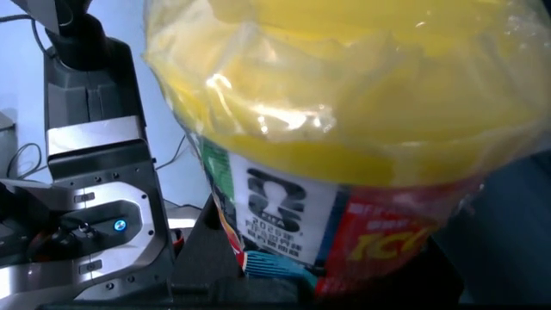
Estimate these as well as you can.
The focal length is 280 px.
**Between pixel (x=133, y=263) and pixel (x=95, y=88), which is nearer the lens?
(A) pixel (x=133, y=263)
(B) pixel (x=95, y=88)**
(A) pixel (x=133, y=263)

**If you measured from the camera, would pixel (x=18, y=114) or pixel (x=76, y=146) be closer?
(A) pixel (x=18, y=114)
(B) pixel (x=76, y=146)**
(B) pixel (x=76, y=146)

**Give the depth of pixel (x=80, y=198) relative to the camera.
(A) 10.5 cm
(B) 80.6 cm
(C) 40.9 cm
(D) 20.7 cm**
(C) 40.9 cm

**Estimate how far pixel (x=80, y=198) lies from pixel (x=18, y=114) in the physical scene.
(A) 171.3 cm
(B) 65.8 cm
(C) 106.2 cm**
(A) 171.3 cm

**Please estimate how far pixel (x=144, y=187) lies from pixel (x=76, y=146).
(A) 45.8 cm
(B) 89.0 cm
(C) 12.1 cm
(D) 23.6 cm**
(C) 12.1 cm

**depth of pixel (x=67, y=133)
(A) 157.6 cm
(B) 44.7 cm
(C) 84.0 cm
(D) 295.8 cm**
(B) 44.7 cm

